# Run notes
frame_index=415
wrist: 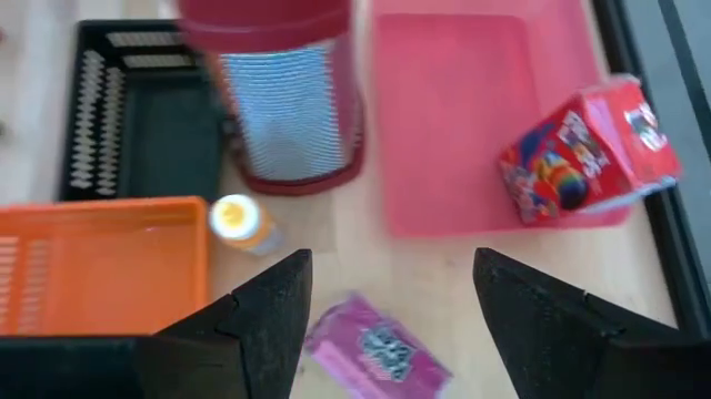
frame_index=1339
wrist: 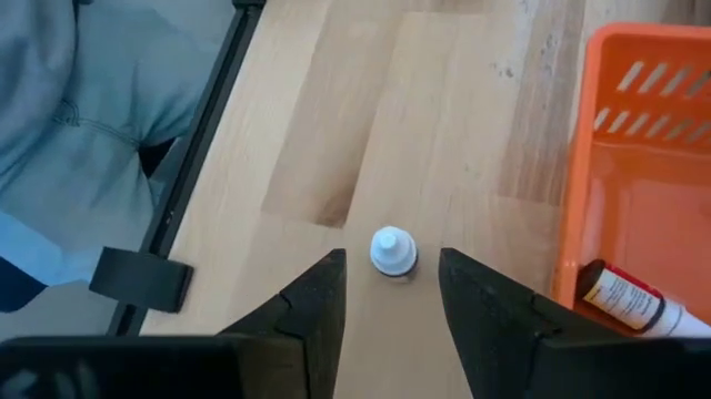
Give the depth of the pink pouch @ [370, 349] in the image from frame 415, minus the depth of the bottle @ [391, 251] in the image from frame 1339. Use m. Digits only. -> 0.063
